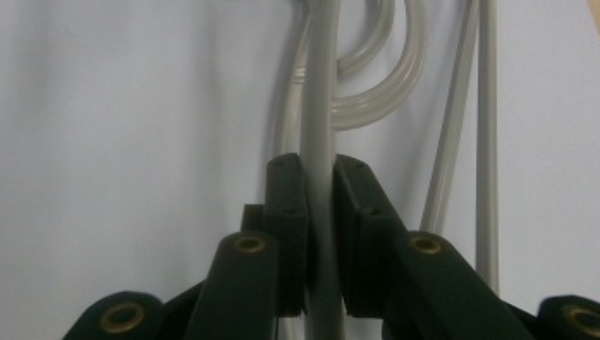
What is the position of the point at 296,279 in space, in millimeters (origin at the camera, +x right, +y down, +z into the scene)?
(-1, 22, 75)

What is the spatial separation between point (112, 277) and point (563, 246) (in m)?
0.245

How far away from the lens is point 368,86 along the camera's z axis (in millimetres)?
206

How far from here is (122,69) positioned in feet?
0.512

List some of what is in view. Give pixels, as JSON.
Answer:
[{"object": "top hanger", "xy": [320, 81]}]

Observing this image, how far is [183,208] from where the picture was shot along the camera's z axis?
152mm

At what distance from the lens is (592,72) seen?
296 millimetres

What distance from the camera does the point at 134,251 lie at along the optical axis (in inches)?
5.53

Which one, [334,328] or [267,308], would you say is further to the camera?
[334,328]

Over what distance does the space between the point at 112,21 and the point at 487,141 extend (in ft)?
0.703

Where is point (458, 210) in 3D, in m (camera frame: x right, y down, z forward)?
(0.085, 0.022, 0.207)

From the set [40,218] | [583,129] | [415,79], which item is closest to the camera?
[40,218]

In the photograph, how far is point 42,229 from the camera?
13.0 cm

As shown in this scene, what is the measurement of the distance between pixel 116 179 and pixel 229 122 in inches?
2.12

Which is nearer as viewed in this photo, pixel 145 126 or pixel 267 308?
pixel 267 308

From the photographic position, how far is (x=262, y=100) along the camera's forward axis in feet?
0.585

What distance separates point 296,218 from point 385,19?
0.591 ft

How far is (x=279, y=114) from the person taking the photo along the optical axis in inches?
7.04
